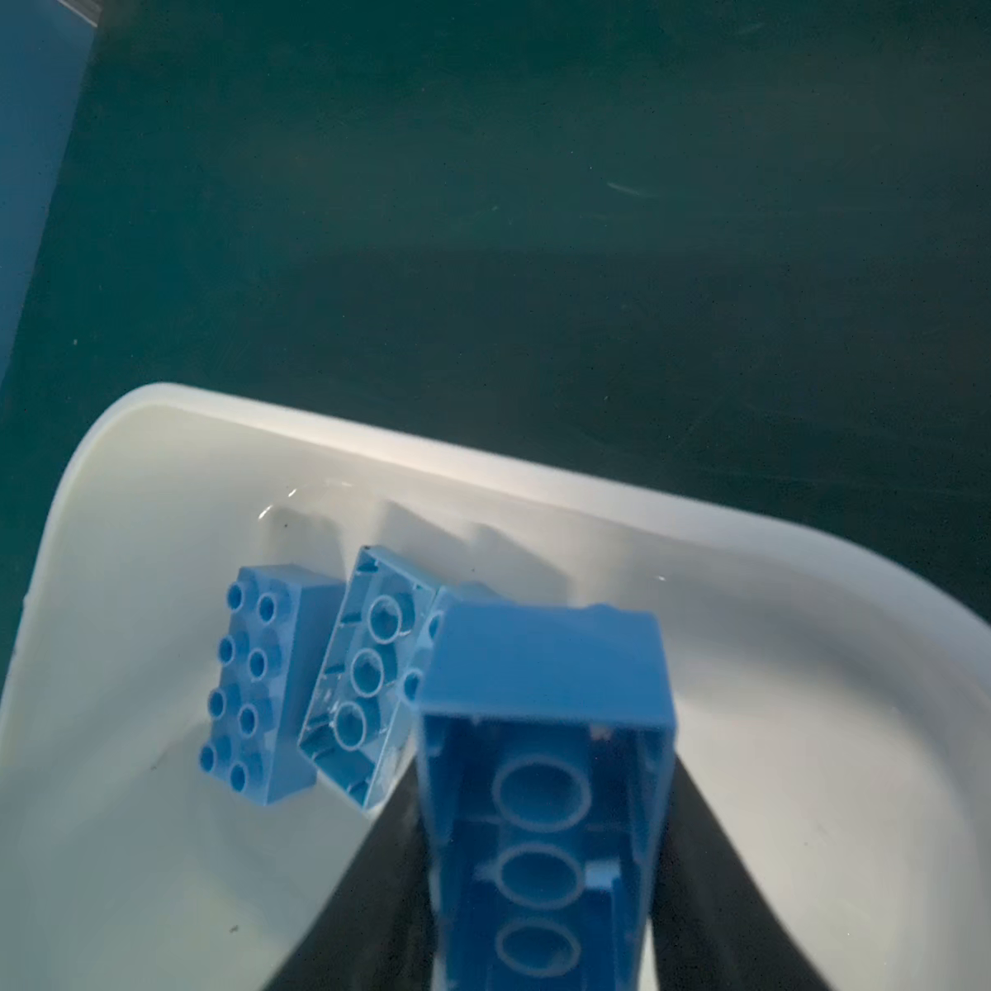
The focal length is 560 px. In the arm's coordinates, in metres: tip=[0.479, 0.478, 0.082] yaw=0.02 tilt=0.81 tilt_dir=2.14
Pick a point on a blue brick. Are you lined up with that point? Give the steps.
Blue brick: pixel (546, 710)
Going straight down, the gripper lands at: (523, 775)
Offset right in the image ~ 0.018 m
Offset up in the image ~ 0.017 m
Image right, in the arm's axes = (cos(yaw), sin(yaw)) = (cos(0.02), sin(0.02)) = (1.000, 0.020)
Image up, in the arm's axes = (-sin(yaw), cos(yaw)) = (-0.020, 1.000)
Move = offset right * image right + offset up * image up = 0.018 * (1.000, 0.020) + 0.017 * (-0.020, 1.000) = (0.018, 0.017) m
New position = tip + move = (0.479, 0.478) + (0.018, 0.017) = (0.497, 0.495) m
Length of the move = sqrt(0.018**2 + 0.017**2) = 0.025 m
Lined up (within 0.02 m)? 0.025 >= 0.02, so no
